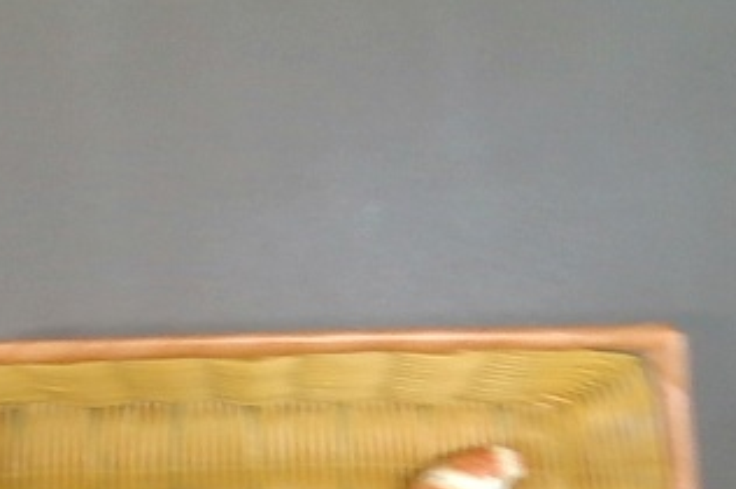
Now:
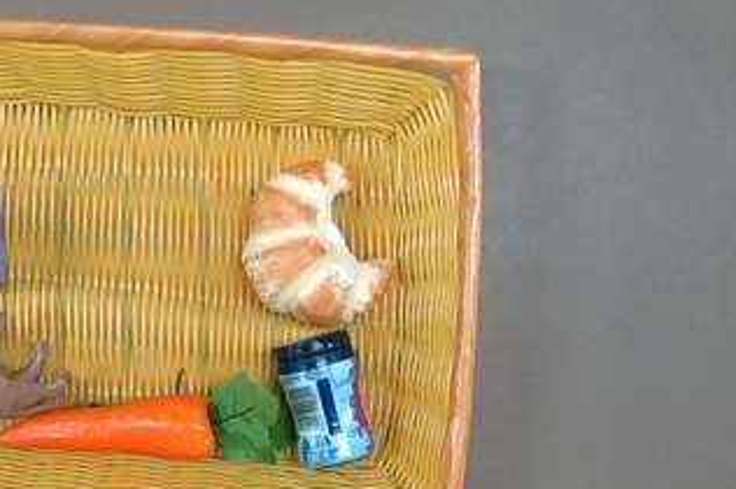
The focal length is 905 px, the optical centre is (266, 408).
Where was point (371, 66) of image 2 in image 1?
[550, 351]
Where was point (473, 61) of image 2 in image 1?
[672, 336]
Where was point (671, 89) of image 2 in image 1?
out of view
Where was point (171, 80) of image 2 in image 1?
[309, 375]
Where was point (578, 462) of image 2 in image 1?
out of view
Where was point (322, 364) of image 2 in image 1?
out of view
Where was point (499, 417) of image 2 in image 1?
out of view
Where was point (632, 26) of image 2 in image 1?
out of view
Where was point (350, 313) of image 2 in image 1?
out of view
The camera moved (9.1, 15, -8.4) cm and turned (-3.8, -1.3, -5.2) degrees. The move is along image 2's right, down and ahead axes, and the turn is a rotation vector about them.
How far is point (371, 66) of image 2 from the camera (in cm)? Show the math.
Same point in image 1: (550, 351)
Lens distortion: small
Without the rotation = (550, 351) rotated by (3.8, 1.3, 5.2) degrees = (581, 317)
Parallax in y = 317 - 66 = 251 px
Pixels from centre = 317 - 408 = -91 px
Depth = (focal length · move down - pixels from centre · move ahead) / parallax = (905 · 15 - (-91) · (-8.4)) / 251 = (13575 - 764.4) / 251 = 12810.6 / 251 = 51.0 cm
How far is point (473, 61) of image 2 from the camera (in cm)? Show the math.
Same point in image 1: (672, 336)
Lens distortion: small
Without the rotation = (672, 336) rotated by (3.8, 1.3, 5.2) degrees = (707, 313)
Parallax in y = 313 - 61 = 252 px
Pixels from centre = 313 - 408 = -95 px
Depth = (focal length · move down - pixels from centre · move ahead) / parallax = (905 · 15 - (-95) · (-8.4)) / 252 = (13575 - 798) / 252 = 12777 / 252 = 50.7 cm
